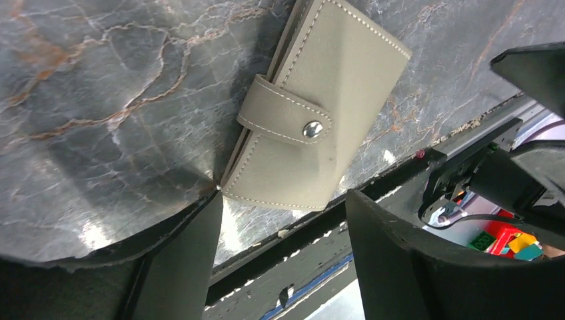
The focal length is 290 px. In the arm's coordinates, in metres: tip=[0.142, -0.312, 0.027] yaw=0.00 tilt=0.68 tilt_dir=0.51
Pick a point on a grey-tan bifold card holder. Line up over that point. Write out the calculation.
Grey-tan bifold card holder: pixel (312, 103)
Where the gripper would land: (275, 189)
Offset right in the image ≈ 0.015 m
Offset up in the image ≈ 0.048 m
Image right, in the arm's axes = (cos(yaw), sin(yaw)) = (cos(0.00), sin(0.00)) = (1.000, 0.000)
Image up, in the arm's axes = (-sin(yaw), cos(yaw)) = (0.000, 1.000)
Move = offset right × image right + offset up × image up = 0.015 × (1.000, 0.000) + 0.048 × (0.000, 1.000) = (0.015, 0.048) m
Target = tip + move = (0.142, -0.312) + (0.015, 0.048) = (0.157, -0.264) m
Distance to move = √(0.015² + 0.048²) = 0.050 m
Lined up to begin with (within 0.02 m)? 0.050 ≥ 0.02, so no
